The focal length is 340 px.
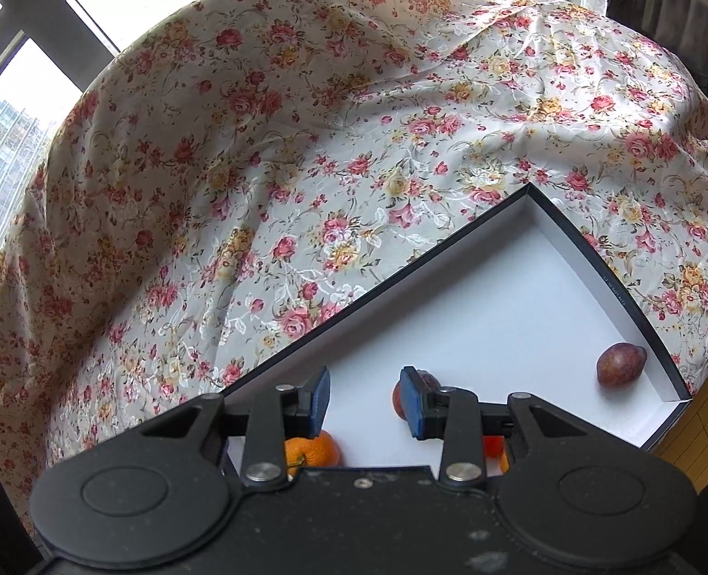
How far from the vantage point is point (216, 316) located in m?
0.32

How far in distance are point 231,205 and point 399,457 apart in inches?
11.97

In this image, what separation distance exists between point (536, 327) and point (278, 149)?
1.014 feet

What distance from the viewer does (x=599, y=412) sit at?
198 mm

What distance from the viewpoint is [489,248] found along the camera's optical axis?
26.5 cm

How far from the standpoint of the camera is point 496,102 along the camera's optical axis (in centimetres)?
31.1

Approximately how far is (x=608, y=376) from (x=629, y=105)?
264mm

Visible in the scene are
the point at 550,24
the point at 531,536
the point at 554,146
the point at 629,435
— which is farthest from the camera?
the point at 550,24

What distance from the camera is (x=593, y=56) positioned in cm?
25.5

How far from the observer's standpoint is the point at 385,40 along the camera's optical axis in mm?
336

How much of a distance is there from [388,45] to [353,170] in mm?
181

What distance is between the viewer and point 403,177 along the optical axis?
31.6 centimetres

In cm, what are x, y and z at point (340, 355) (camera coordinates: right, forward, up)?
(-1.1, 27.3, -5.4)

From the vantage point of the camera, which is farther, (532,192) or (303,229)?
(303,229)

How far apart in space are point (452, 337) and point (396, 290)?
2.22 inches

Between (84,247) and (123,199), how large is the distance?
3.34 inches

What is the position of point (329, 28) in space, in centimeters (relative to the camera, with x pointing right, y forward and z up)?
(-3.1, 31.1, 29.9)

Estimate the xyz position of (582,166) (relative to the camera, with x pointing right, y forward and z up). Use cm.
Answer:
(21.8, 25.9, 11.7)

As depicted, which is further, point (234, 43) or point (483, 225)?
point (234, 43)

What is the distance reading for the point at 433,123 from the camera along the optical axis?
0.33 metres

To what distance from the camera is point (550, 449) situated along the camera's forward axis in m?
0.06

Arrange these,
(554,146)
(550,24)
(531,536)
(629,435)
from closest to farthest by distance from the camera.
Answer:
(531,536), (629,435), (554,146), (550,24)

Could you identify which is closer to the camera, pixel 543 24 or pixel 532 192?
pixel 532 192
